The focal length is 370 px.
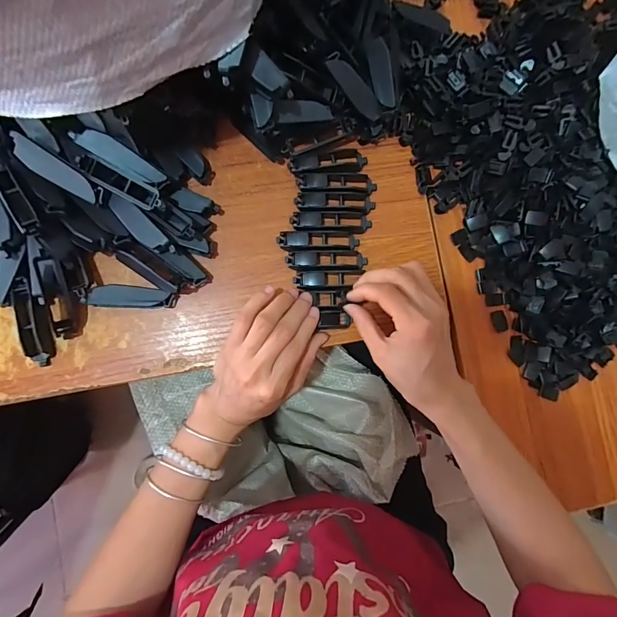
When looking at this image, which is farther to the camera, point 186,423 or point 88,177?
point 186,423

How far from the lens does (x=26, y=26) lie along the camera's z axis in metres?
0.19

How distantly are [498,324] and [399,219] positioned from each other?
14.4 centimetres

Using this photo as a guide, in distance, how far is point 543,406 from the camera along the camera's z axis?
0.36 metres

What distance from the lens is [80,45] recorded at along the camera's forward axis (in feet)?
0.68

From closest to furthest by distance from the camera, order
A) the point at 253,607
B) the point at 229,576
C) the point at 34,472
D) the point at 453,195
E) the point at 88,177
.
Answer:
1. the point at 253,607
2. the point at 229,576
3. the point at 88,177
4. the point at 453,195
5. the point at 34,472

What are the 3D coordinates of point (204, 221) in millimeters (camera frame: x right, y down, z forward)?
(-94, -78, 332)

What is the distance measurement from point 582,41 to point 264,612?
0.56m

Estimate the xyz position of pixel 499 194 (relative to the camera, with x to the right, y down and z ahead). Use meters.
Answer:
(0.181, -0.108, 0.349)

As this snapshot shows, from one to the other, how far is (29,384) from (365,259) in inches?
12.64

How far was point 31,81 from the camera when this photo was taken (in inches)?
9.21

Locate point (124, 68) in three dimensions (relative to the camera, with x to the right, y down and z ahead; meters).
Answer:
(-0.114, -0.149, 0.228)

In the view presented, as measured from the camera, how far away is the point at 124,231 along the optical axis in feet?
1.00

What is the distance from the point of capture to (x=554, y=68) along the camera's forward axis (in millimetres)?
366

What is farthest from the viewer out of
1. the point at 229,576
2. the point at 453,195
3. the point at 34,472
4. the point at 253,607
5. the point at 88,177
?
the point at 34,472

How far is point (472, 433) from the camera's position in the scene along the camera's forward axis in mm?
291

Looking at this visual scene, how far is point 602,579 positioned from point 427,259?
287 millimetres

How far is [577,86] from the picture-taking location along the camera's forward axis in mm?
371

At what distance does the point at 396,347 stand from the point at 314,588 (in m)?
0.17

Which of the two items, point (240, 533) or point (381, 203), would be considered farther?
point (381, 203)

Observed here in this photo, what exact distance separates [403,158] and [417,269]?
13.5 centimetres

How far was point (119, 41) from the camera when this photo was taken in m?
0.21

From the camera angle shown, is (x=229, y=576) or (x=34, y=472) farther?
(x=34, y=472)
